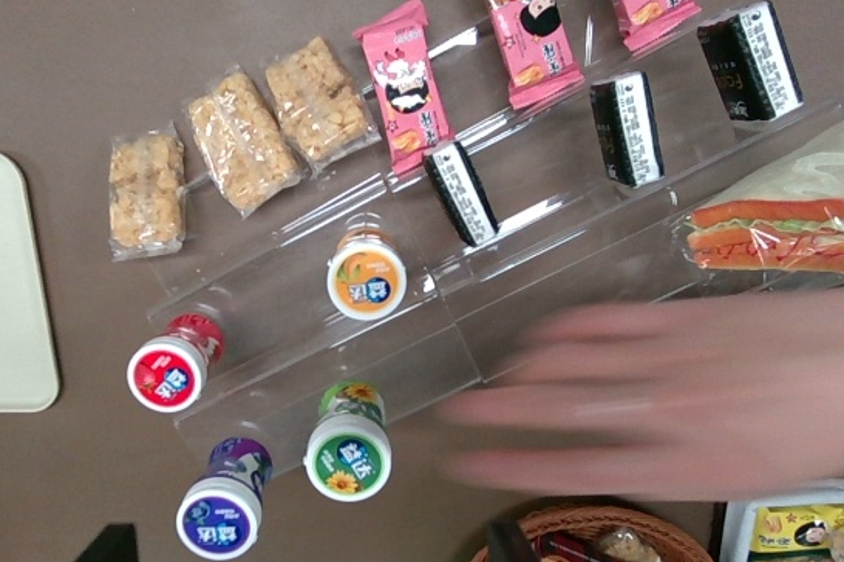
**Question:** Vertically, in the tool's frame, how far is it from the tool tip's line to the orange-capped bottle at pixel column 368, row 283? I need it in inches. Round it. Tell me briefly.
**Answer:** Moving 2 in up aligns it.

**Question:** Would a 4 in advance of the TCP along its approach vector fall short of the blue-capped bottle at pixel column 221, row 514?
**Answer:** yep

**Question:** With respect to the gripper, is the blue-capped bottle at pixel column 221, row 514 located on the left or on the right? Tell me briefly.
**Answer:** From what I can see, left.

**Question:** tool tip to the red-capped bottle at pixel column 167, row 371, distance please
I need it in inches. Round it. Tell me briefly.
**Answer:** It's 12 in.

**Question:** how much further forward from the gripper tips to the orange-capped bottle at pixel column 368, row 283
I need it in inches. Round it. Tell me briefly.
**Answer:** 10 in or so.

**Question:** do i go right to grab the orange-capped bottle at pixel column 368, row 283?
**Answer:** yep

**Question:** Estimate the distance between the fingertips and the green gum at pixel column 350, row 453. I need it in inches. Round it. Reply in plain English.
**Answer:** Around 9 in to the green gum at pixel column 350, row 453.

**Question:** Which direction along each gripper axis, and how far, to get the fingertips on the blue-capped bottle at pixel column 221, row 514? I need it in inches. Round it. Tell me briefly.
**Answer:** You'd move 3 in left, 4 in down and 9 in forward.

